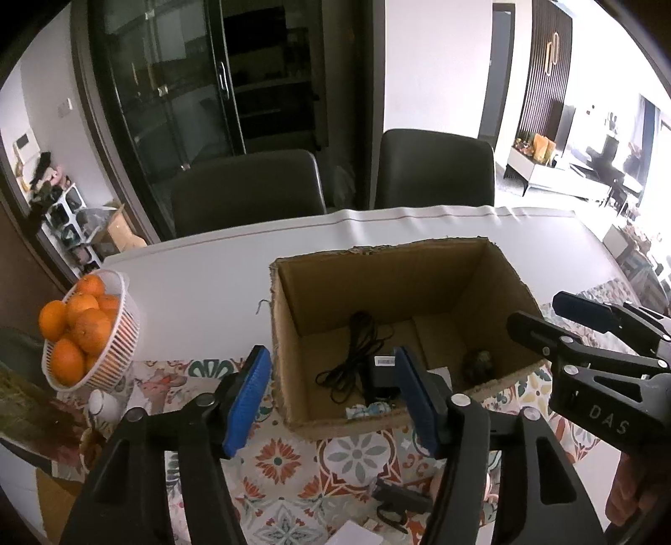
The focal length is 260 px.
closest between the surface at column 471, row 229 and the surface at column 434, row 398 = The surface at column 434, row 398.
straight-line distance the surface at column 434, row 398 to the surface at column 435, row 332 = 27.5 centimeters.
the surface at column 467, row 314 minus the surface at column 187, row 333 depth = -4.9 centimeters.
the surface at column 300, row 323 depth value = 31.2 centimeters.
